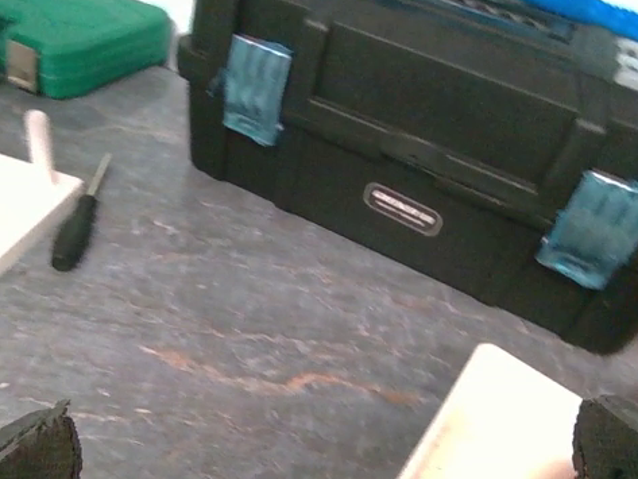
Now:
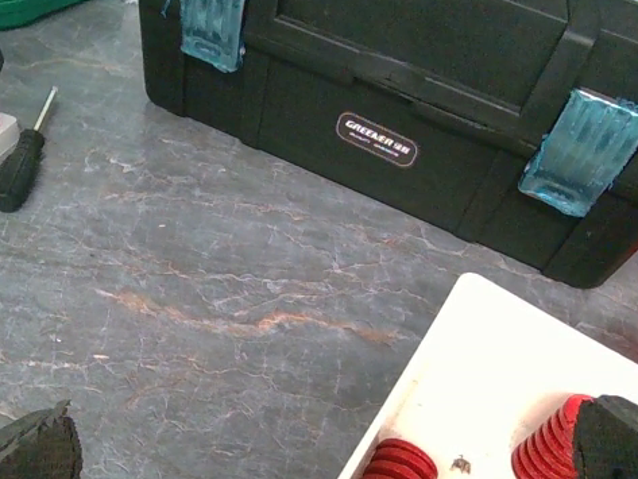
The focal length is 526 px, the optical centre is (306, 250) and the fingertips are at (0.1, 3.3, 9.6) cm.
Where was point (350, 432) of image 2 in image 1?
out of view
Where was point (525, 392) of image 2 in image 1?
[539, 455]
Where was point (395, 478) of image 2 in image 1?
out of view
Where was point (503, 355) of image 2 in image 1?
[519, 422]
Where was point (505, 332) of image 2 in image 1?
[520, 401]
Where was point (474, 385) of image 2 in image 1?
[492, 450]
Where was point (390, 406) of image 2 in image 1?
[410, 469]
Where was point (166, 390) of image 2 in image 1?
[202, 445]
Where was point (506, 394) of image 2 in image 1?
[523, 460]
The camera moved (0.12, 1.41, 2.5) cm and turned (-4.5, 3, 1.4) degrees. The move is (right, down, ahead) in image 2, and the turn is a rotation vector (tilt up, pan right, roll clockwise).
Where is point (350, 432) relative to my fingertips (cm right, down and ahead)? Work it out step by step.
In image 1: out of view, so can't triangulate
Estimated depth ≈ 26.4 cm
Right of the camera = (x - centre x) · depth / focal length = (350 - 306) · 26.4 / 526 = 2.2 cm
Down from the camera = (y - centre y) · depth / focal length = (432 - 250) · 26.4 / 526 = 9.1 cm
From the fingertips = (right, down, depth) - fingertips = (2.2, 9.1, 26.4) - (0.1, 3.3, 9.6) = (2.1, 5.8, 16.8) cm
Between the fingers? no
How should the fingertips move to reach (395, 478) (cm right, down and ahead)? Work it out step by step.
In image 1: out of view, so can't triangulate
Estimated depth ≈ 22.1 cm
Right of the camera = (x - centre x) · depth / focal length = (395 - 306) · 22.1 / 526 = 3.7 cm
Down from the camera = (y - centre y) · depth / focal length = (478 - 250) · 22.1 / 526 = 9.6 cm
From the fingertips = (right, down, depth) - fingertips = (3.7, 9.6, 22.1) - (0.1, 3.3, 9.6) = (3.6, 6.3, 12.5) cm
Between the fingers? no
